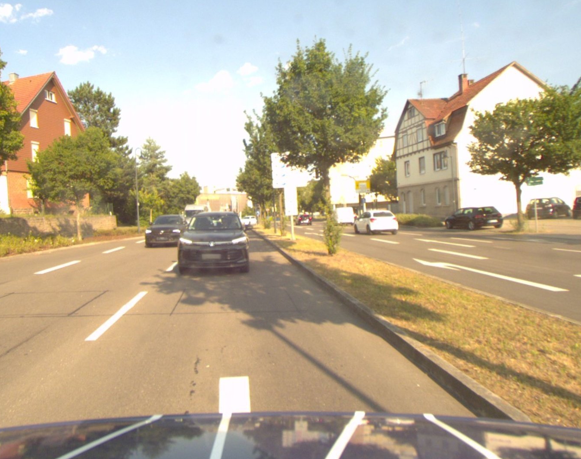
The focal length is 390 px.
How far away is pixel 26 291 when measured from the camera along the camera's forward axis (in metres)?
8.35

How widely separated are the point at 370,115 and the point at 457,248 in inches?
303

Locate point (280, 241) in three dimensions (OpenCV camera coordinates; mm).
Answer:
(-706, 581, 20396)

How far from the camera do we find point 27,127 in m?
28.9

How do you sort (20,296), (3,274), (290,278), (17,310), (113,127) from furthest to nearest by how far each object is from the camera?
(113,127), (3,274), (290,278), (20,296), (17,310)

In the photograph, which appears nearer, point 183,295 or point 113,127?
point 183,295

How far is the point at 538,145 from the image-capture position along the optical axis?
23049 mm

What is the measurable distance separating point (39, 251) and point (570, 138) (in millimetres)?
25030

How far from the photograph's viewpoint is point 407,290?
306 inches

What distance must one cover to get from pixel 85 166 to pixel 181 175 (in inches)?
1084

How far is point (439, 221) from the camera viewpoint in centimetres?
3167

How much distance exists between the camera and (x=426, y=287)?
8019 mm

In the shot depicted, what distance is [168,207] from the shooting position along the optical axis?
48115 mm

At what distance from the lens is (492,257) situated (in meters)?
13.7

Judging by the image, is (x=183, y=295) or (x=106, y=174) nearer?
(x=183, y=295)

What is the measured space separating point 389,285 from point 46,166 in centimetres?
2074

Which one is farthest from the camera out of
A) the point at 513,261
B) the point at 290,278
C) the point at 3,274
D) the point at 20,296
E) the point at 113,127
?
the point at 113,127

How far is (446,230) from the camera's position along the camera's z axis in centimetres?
2878

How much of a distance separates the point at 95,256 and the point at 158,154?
3518 centimetres

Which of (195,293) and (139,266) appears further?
(139,266)

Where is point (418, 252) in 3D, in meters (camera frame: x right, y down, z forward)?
(4.49, 0.82, 15.37)

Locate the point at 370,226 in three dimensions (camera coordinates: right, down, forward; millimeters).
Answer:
(4483, -212, 24383)

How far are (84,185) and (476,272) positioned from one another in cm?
1976
